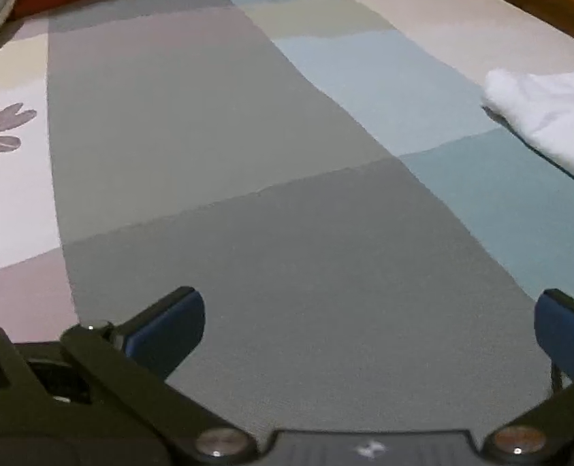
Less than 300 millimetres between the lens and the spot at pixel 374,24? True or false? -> false
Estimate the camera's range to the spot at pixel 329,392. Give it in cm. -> I'd estimate 23 centimetres.
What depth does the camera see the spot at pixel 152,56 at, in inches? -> The depth is 19 inches.
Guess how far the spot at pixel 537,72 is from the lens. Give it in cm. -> I'd estimate 53 centimetres.
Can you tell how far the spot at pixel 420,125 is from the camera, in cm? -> I'd estimate 41 centimetres.
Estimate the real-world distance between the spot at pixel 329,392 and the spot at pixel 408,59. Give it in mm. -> It's about 405 millimetres.
